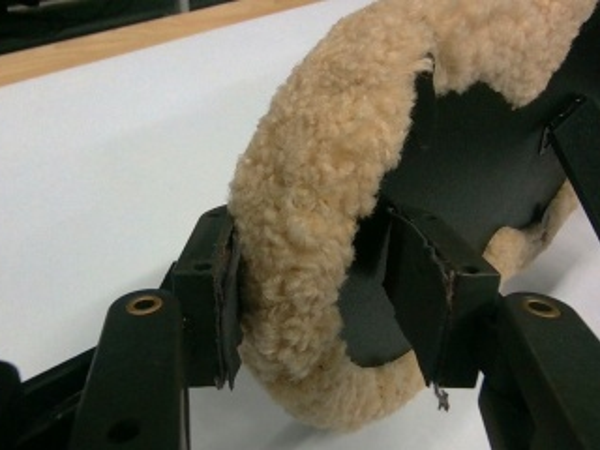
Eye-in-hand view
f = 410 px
the spot at pixel (443, 190) z-depth	0.130 meters
farther from camera (the spot at pixel (419, 158) vs the spot at pixel (248, 79))	the spot at pixel (248, 79)
farther-by the spot at pixel (124, 42) vs the spot at pixel (353, 117)	0.277 meters
the spot at pixel (248, 79) to the spot at pixel (353, 117) straight line	0.260 meters
the spot at pixel (203, 109) distance to camera	0.284 meters
camera range to the spot at pixel (477, 300)	0.073 meters
